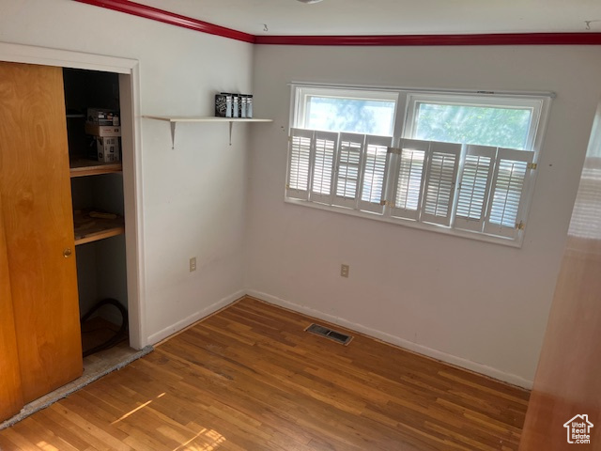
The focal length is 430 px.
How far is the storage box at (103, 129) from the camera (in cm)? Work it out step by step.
Edges: (85, 128), (121, 132)
Physical size ≈ 24.4 cm
Size in pixels = √((121 - 85)² + (132 - 128)²) = 36 px
Distance from the camera = focal length × physical size / size in pixels = 430 × 24.4 / 36 = 291.4 cm
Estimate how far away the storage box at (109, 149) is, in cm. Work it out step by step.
Edges: (108, 136), (108, 163)
Physical size ≈ 18.0 cm
Size in pixels = 163 - 136 = 27 px
Distance from the camera = focal length × physical size / size in pixels = 430 × 18.0 / 27 = 286.7 cm
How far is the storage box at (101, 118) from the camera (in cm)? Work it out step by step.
Edges: (86, 115), (119, 118)
Physical size ≈ 22.4 cm
Size in pixels = √((119 - 86)² + (118 - 115)²) = 33 px
Distance from the camera = focal length × physical size / size in pixels = 430 × 22.4 / 33 = 291.9 cm
